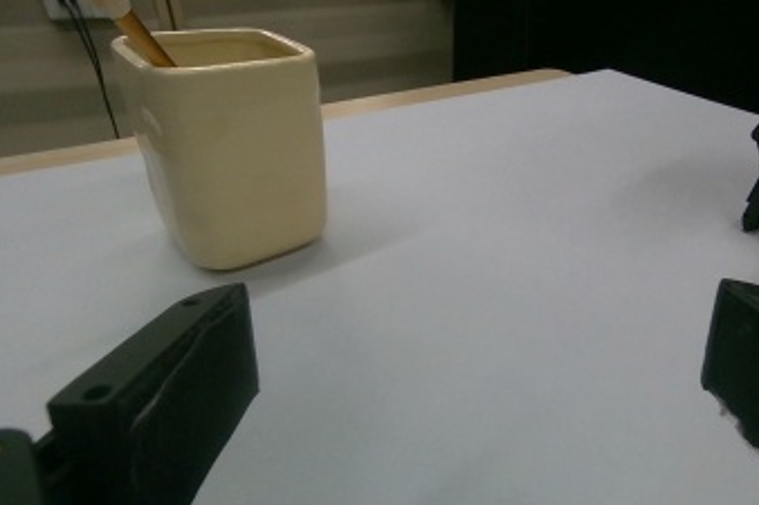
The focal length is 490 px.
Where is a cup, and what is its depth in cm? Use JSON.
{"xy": [223, 111], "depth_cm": 22.1}
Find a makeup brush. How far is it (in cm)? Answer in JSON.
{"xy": [156, 52], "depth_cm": 20.6}
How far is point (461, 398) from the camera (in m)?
0.21
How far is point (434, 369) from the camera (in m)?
0.23
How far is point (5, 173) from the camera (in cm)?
38.8
